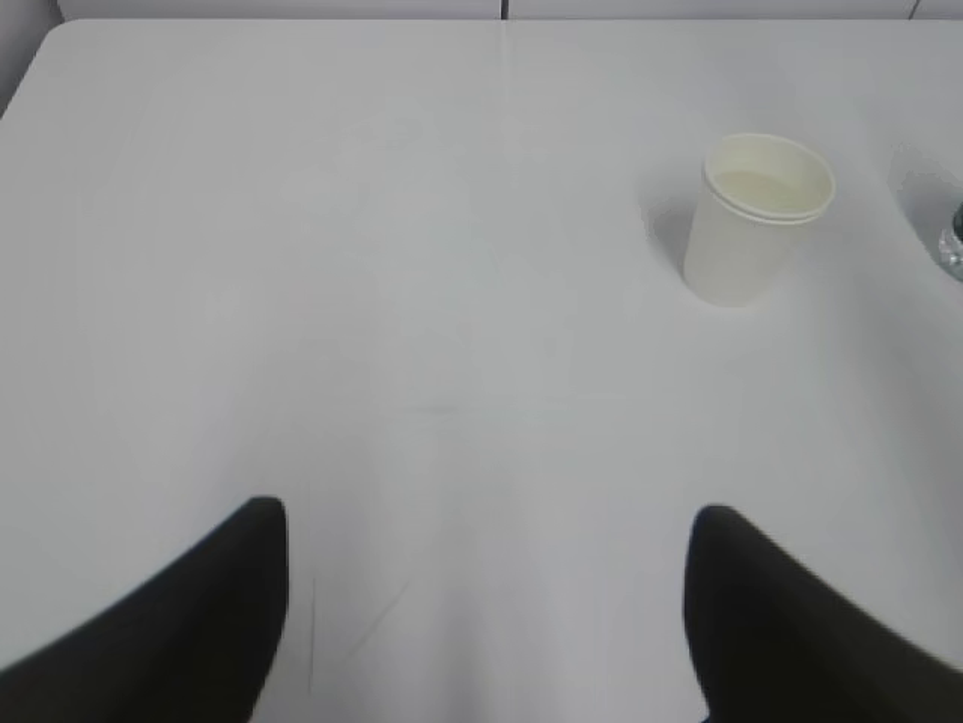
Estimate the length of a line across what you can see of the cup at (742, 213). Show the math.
Real span ≈ 6.0 cm
Edge pixels: (702, 183), (790, 249)
Span in the image = √((790 - 702)² + (249 - 183)²) = 110 px
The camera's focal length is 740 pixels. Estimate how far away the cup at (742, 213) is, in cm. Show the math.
Depth = focal length · real span / span in the image = 740 · 6.0 / 110 = 40.4 cm
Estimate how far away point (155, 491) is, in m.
0.361
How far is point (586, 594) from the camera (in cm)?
33.8
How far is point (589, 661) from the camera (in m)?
0.319
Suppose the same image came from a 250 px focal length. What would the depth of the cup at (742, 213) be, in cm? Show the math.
Depth = focal length · real span / span in the image = 250 · 6.0 / 110 = 13.6 cm
